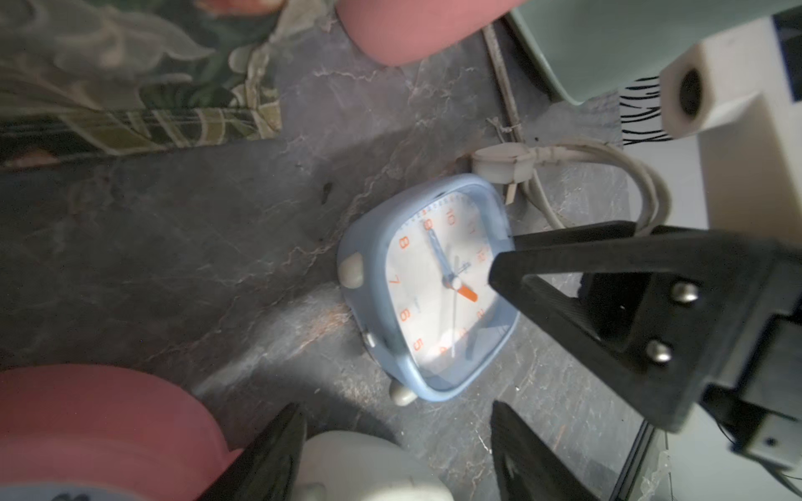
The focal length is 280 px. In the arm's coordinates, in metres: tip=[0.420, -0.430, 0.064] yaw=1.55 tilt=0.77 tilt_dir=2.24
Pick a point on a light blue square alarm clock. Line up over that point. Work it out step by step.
Light blue square alarm clock: pixel (416, 253)
Going straight down, the gripper lands at: (335, 363)
Offset right in the picture ~ 0.027 m
Offset up in the picture ~ 0.051 m
Picture right, in the arm's axes = (cos(yaw), sin(yaw)) = (cos(1.55), sin(1.55)) = (0.021, 1.000)
Picture up, in the arm's axes = (-sin(yaw), cos(yaw)) = (-1.000, 0.021)
Move = offset right * picture right + offset up * picture up = 0.027 * (0.021, 1.000) + 0.051 * (-1.000, 0.021) = (-0.050, 0.028) m
Goal = tip + move = (0.420, -0.430) + (-0.050, 0.028) = (0.370, -0.402) m
Distance to move = sqrt((-0.050)**2 + 0.028**2) = 0.057 m
Lined up to begin with (within 0.02 m)? 0.057 >= 0.02, so no
